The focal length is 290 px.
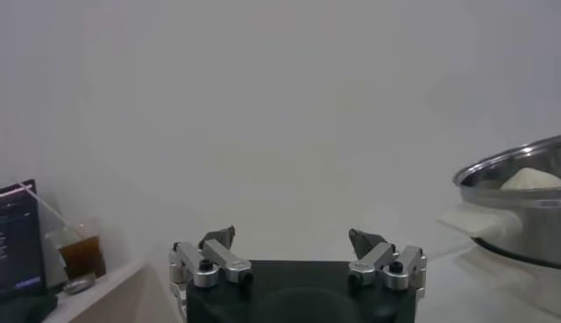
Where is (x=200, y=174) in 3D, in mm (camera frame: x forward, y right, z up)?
(652, -184, -26)

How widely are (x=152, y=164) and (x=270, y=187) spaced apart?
0.274m

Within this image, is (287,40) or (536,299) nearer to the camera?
(536,299)

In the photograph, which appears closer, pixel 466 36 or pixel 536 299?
pixel 536 299

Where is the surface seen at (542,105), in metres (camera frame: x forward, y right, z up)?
(0.616, 0.561, 0.122)

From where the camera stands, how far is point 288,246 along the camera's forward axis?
2.158 feet

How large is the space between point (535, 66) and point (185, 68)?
2.485ft

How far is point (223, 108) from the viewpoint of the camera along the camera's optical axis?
0.639 m

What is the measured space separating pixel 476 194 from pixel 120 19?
0.742m

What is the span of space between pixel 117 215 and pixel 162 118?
9.77 inches

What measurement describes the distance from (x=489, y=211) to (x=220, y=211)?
50.9cm

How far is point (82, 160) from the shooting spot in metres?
0.656

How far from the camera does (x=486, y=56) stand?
615 mm

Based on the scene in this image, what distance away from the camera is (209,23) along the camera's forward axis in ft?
2.056

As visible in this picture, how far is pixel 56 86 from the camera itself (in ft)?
2.113

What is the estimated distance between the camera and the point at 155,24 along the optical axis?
24.79 inches

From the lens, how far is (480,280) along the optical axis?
0.314m

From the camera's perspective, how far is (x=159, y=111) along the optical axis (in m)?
0.644

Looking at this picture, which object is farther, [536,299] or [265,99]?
[265,99]

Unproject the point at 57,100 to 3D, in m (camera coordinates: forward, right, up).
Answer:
(0.647, -0.509, 0.140)

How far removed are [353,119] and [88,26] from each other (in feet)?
2.038
